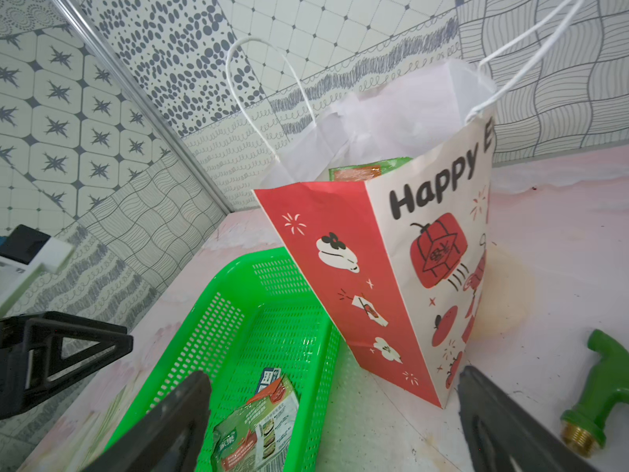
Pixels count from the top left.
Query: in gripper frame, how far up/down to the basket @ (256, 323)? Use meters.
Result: 0.272 meters down
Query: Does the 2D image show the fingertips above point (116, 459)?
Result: yes
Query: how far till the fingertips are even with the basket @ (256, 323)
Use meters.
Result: 0.301 meters
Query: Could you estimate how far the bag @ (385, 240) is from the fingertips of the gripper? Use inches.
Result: 3.4 inches
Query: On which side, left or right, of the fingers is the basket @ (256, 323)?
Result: left
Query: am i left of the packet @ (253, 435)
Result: no
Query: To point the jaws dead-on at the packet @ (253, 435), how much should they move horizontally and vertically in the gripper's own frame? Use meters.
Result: 0.100 meters left / 0.282 meters down
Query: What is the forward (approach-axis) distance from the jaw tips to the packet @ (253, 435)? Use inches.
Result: 5.1 inches
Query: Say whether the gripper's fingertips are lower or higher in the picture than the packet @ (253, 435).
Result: higher
